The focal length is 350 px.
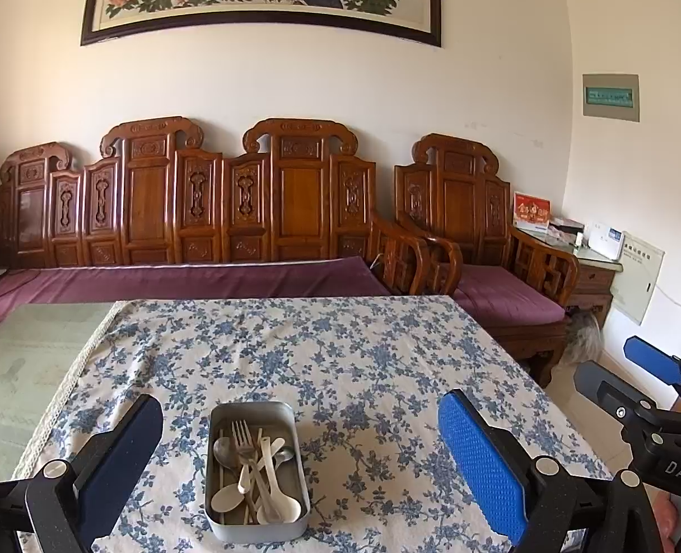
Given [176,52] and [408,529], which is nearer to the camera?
[408,529]

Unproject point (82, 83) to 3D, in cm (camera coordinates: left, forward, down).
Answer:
(123.4, 115.3, -100.6)

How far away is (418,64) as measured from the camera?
1495 millimetres

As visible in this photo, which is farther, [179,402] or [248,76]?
[248,76]

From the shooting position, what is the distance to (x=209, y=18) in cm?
120.0

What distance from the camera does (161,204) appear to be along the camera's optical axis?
4.582 feet

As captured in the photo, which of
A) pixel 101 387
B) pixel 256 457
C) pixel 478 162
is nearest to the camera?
pixel 256 457

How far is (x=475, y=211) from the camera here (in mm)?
1727

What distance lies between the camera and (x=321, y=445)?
1.580 ft

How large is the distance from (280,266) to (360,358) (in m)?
0.833

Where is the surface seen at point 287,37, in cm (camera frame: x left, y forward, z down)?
(21.5, 133.2, -114.0)

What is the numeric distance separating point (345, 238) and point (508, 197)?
0.984 meters

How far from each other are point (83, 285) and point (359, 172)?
4.377 feet

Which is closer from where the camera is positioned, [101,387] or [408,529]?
[408,529]

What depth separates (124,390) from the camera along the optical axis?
0.514m

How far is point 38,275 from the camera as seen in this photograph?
1.176 meters

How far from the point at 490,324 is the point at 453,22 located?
1.576 meters

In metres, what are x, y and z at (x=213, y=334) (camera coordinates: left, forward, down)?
(0.288, 0.739, 0.131)

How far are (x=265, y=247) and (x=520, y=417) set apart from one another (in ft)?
4.132

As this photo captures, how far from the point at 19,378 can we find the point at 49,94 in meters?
1.572

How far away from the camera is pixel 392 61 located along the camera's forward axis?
4.819ft

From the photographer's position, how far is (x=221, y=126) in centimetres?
142.7

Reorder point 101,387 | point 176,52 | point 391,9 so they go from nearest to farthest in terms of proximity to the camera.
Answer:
point 101,387 → point 176,52 → point 391,9
